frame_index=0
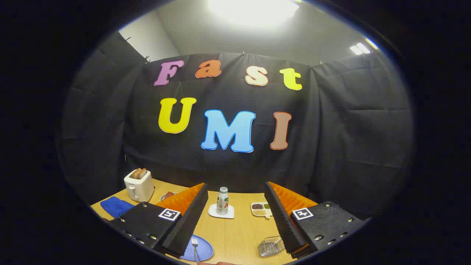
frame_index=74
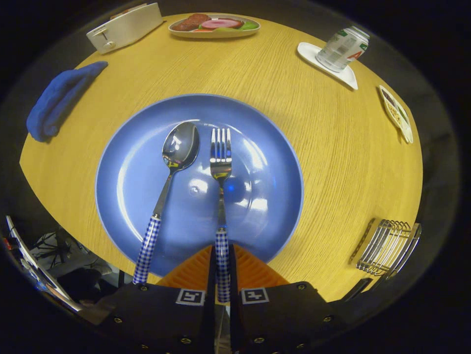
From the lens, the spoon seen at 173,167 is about 0.14m away.
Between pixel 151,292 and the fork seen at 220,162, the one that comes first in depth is pixel 151,292.
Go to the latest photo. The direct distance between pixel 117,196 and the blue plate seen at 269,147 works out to 0.17m.
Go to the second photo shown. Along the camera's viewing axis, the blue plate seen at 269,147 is 0.15m out.
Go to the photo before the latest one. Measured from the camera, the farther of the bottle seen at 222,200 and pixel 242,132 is pixel 242,132.
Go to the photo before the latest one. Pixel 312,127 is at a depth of 0.77m.
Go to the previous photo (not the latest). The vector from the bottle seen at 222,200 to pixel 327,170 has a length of 0.73m.
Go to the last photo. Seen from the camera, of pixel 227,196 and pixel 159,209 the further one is pixel 227,196.
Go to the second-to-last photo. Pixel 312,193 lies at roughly 0.72m from the camera.
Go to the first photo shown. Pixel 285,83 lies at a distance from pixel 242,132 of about 0.56m.
